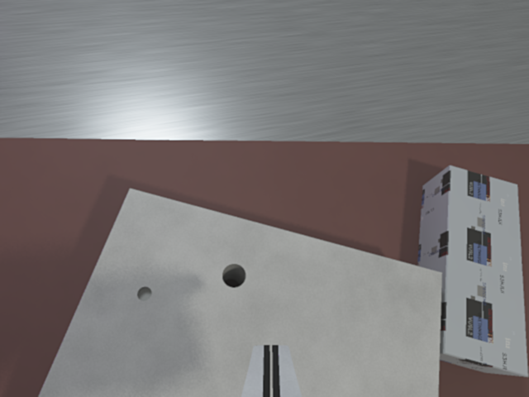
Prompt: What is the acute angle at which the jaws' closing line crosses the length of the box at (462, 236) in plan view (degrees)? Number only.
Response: 76

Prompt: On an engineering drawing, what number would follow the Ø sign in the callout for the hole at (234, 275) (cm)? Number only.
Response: 1.5

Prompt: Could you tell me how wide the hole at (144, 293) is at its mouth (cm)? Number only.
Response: 0.8

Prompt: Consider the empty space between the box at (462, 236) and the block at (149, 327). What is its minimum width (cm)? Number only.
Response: 1.1

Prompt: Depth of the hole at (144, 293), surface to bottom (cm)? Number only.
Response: 0.4

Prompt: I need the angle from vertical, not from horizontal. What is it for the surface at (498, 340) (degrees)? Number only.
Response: 90

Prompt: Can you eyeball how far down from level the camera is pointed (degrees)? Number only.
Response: 66

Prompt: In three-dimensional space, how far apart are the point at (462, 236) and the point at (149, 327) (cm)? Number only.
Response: 22.6

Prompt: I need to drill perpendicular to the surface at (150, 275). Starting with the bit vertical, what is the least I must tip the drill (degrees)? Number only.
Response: 0

